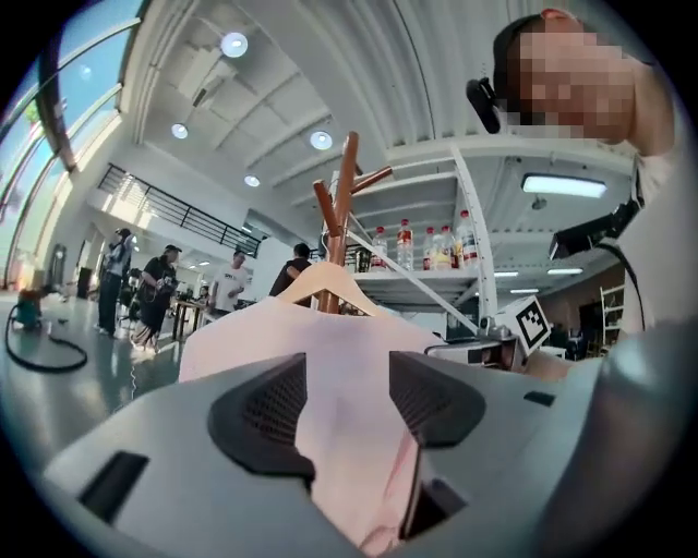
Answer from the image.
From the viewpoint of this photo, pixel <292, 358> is 8.1 centimeters away.
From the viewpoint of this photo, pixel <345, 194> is 29.1 centimeters away.
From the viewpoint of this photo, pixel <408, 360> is 7.7 centimeters away.
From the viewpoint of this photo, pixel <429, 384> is 5.8 centimeters away.
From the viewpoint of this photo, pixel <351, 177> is 30.3 centimeters away.
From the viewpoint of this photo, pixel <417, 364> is 6.9 centimeters away.
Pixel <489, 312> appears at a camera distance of 34.5 centimeters.
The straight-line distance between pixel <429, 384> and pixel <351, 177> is 35.1 centimeters.
